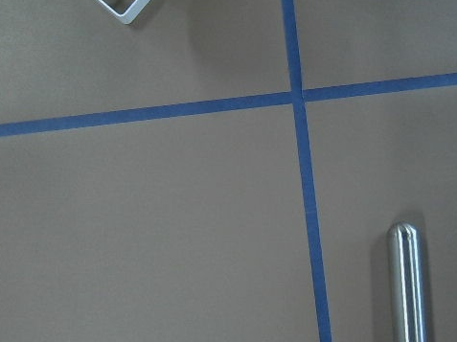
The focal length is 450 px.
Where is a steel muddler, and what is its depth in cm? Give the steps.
Location: (410, 333)
Opposite edges: (395, 337), (426, 335)
Size in pixels = √((426 − 395)² + (337 − 335)²) = 31 px
Physical size ≈ 2.5 cm
Depth = focal length × physical size / size in pixels = 450 × 2.5 / 31 = 36.3 cm
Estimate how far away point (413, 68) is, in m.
0.36
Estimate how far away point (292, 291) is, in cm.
36.0
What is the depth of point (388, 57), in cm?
35.8
